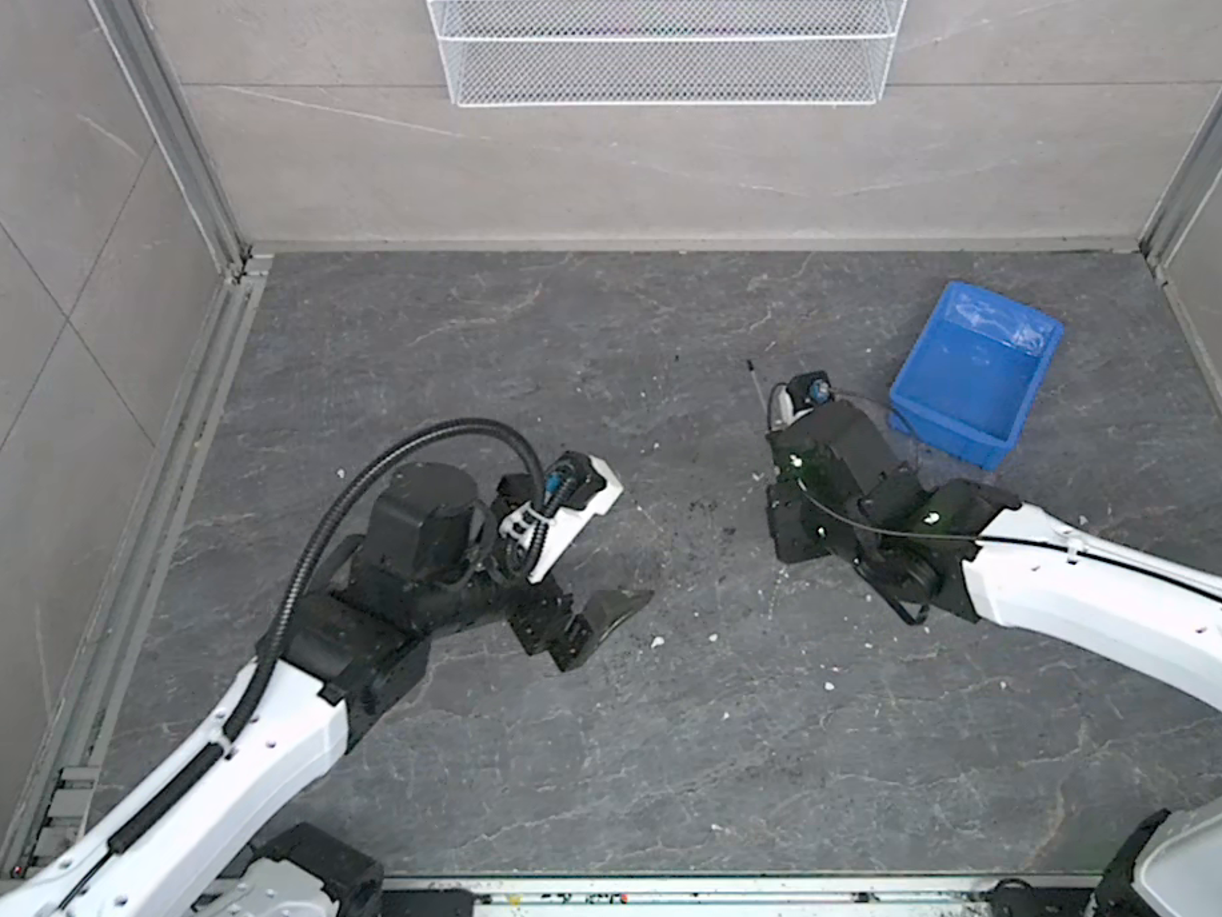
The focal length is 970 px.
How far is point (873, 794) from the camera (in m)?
0.824
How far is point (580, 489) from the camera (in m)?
0.659
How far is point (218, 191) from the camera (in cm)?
119.3
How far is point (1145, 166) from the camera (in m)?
1.189
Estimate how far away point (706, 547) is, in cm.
97.3
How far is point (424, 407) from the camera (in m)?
1.078
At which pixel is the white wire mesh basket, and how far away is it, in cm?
(507, 32), 90.1 cm
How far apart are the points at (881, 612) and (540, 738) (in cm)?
33.6
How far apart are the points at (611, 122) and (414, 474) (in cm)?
60.7
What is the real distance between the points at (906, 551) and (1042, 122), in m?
0.696
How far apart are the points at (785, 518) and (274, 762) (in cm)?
41.7
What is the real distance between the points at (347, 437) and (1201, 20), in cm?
101.8
